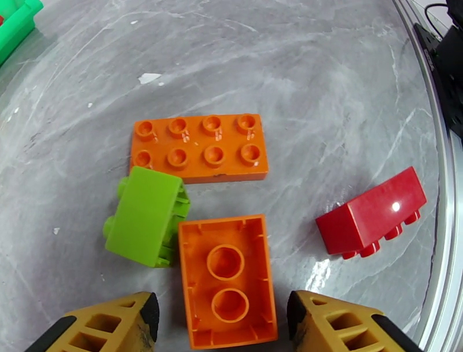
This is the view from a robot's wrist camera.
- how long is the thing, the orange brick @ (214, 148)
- 6 cm
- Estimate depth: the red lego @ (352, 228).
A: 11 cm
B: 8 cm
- B
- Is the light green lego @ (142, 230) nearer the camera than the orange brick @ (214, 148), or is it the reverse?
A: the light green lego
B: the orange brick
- A
